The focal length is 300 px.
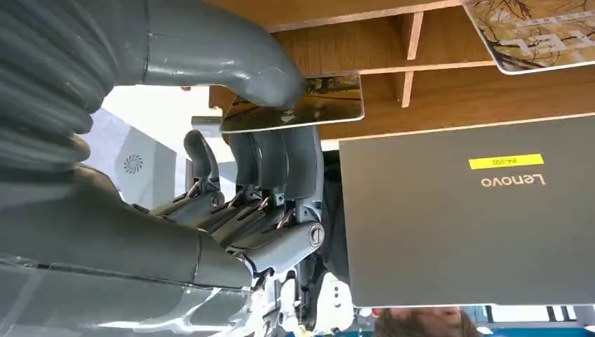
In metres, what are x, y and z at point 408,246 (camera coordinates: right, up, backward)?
(0.110, -0.075, -0.300)

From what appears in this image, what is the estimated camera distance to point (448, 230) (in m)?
0.30

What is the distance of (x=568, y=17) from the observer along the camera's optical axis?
0.314ft

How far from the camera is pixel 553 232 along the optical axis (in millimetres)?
280

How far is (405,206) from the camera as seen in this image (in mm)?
318

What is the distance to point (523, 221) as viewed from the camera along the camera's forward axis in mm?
290

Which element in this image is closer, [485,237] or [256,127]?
[256,127]

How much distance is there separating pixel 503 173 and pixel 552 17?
0.26m

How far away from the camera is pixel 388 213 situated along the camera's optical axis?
318mm

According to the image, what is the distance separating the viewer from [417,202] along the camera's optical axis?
1.042 feet

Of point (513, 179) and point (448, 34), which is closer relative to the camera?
point (448, 34)

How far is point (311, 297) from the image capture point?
1.92 metres

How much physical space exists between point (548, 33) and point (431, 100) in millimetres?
58

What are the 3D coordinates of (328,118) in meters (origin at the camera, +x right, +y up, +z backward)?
(0.011, 0.020, -0.114)

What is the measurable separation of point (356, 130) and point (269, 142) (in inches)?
1.73

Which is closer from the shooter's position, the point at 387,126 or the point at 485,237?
the point at 387,126

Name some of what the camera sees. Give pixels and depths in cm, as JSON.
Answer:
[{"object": "card", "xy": [297, 108], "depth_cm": 12.1}]

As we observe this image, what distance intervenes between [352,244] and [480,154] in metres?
0.17
